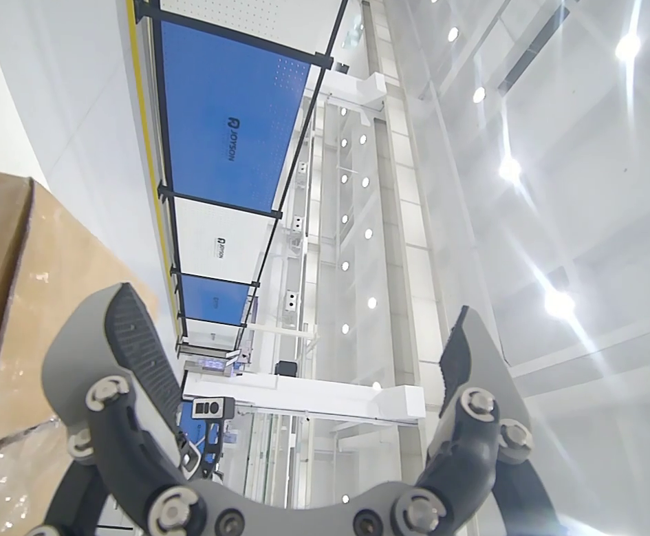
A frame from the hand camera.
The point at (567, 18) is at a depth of 552 cm.
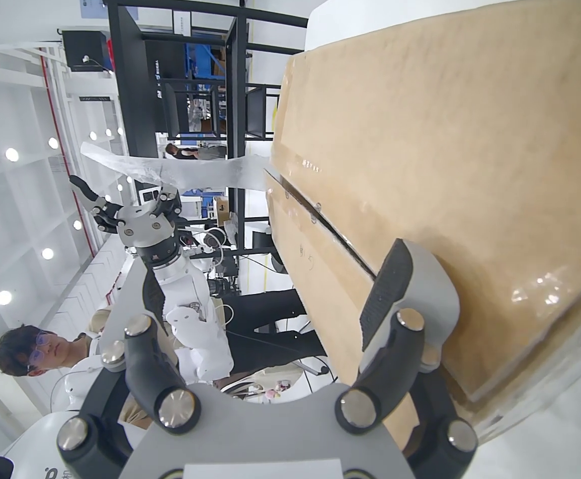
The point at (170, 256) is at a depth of 36 cm.
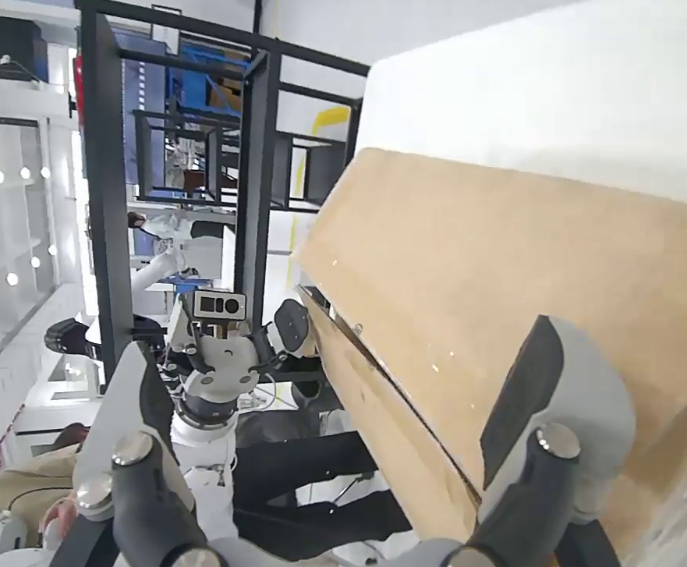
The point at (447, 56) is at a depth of 48 cm.
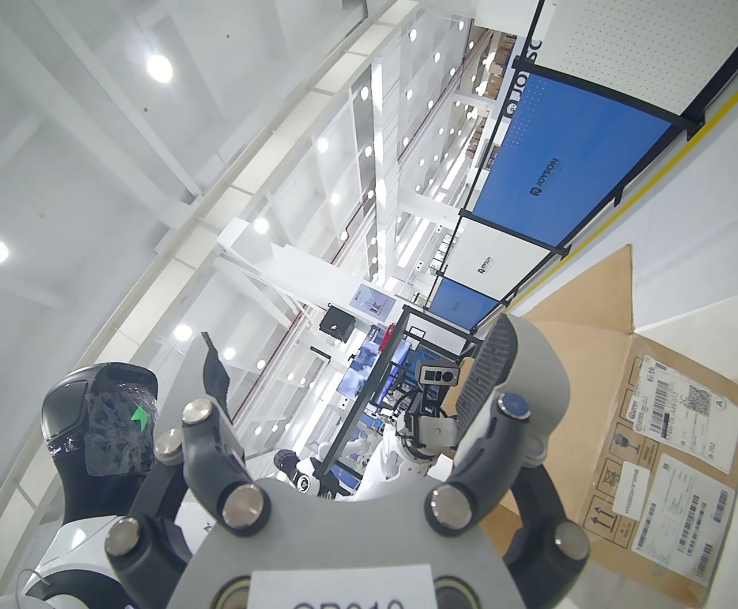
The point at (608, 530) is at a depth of 24 cm.
